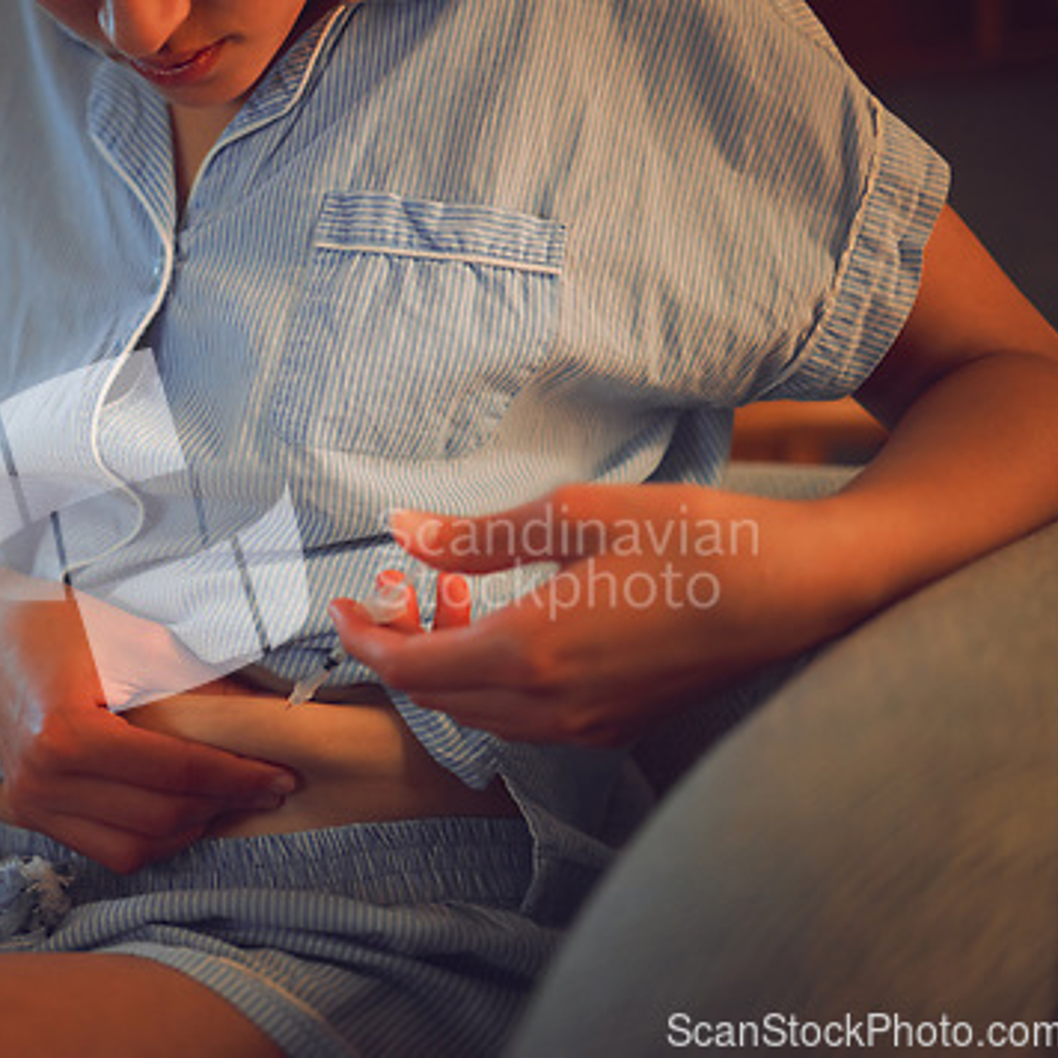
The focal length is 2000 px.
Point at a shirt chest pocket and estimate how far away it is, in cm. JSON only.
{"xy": [414, 325], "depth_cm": 84.1}
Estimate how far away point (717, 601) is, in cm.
70.5
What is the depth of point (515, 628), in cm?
70.0
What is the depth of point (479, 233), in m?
0.841
